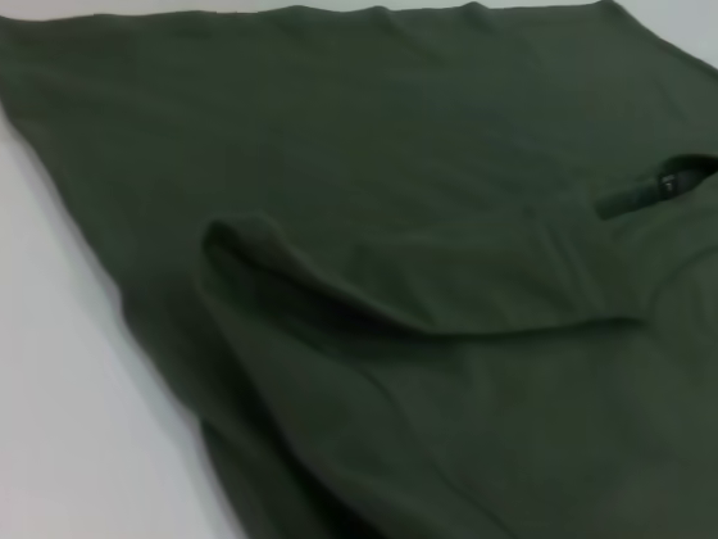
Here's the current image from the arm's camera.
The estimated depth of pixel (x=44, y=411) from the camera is 24.3 cm.
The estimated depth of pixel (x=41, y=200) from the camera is 31.8 cm.
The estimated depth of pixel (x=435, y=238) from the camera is 35.7 cm.
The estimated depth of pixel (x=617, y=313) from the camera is 34.4 cm.
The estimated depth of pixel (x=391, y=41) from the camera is 52.3 cm.
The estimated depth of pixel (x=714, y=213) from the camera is 43.4 cm.
